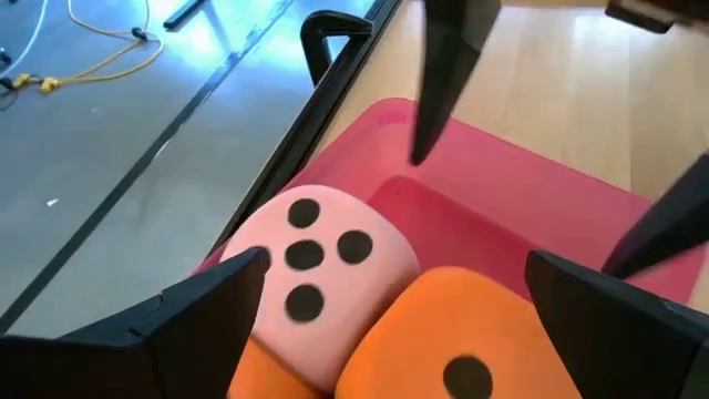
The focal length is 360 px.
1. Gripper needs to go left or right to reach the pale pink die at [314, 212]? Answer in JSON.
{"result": "left"}
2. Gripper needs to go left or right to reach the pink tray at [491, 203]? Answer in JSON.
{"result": "right"}
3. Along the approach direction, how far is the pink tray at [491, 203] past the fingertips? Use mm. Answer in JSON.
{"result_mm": 155}
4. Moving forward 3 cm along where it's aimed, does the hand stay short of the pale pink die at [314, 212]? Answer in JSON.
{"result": true}
